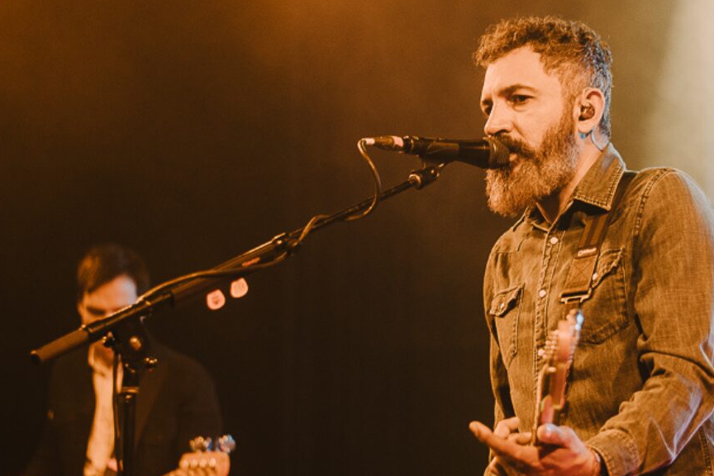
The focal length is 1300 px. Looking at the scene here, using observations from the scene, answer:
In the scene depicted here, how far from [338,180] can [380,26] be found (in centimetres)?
78

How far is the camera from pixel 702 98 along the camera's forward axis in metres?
6.11

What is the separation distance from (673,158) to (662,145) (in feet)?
0.28

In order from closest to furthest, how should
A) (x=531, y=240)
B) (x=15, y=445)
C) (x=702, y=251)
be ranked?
1. (x=702, y=251)
2. (x=531, y=240)
3. (x=15, y=445)

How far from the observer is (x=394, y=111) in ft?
20.6

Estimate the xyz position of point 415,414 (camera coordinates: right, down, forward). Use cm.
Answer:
(27, 83, 610)

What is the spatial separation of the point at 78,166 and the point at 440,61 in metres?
1.80

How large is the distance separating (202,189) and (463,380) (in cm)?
157

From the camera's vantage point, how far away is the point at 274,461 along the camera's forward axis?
20.1ft

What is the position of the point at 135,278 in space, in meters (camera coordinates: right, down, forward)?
(-0.93, 0.17, 5.56)

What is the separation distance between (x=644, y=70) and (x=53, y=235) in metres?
2.92

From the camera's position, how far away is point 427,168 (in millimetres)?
2934

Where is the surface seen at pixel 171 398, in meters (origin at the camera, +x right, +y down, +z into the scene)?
(-0.76, 0.66, 5.43)

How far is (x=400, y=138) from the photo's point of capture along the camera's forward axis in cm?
269

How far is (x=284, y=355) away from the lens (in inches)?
242

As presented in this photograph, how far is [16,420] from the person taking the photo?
5987 millimetres

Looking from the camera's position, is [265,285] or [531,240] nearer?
[531,240]

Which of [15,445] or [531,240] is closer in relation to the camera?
[531,240]

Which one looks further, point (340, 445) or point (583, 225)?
point (340, 445)

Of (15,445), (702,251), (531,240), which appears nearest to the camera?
(702,251)

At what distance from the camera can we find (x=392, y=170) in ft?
20.6

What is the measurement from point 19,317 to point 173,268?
0.74 m

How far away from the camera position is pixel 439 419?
20.0 feet
